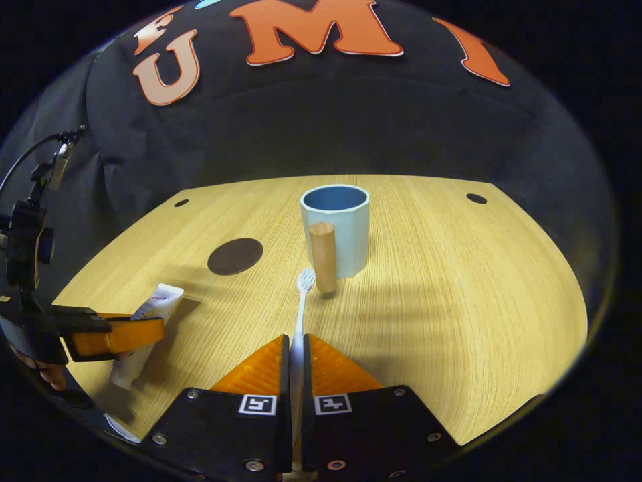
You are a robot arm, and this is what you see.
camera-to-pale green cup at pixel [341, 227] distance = 21.4 cm
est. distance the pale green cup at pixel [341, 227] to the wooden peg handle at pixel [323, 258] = 3.9 cm
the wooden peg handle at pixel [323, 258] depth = 20.8 cm
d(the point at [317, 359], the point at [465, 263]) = 26.9 cm
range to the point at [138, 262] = 33.0 cm
